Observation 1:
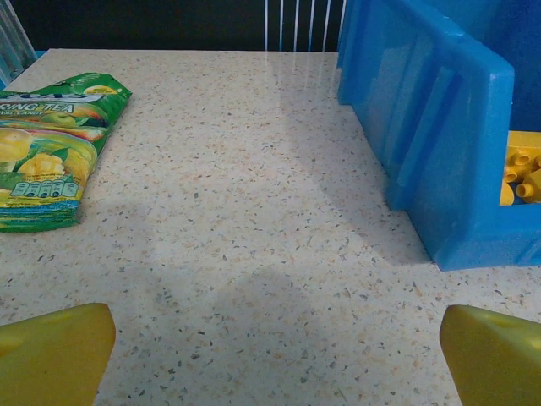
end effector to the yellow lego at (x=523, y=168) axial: 146 millimeters.
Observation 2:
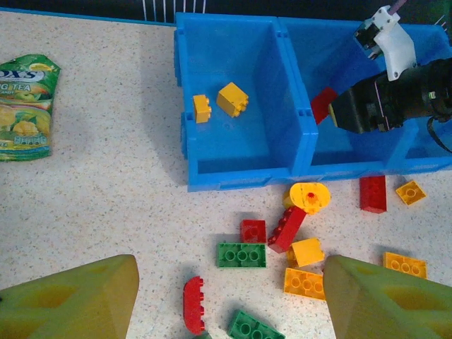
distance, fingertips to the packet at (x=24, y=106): 424 millimeters.
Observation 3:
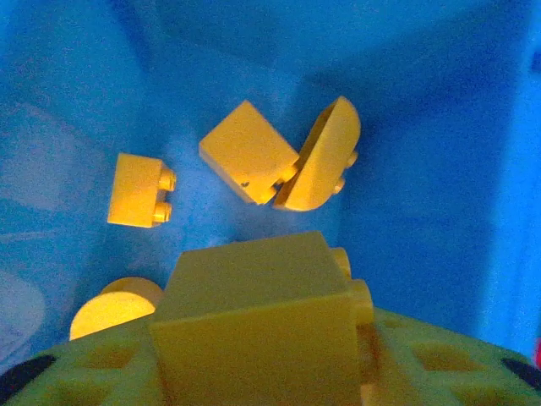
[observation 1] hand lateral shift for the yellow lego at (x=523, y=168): 171 millimeters right.
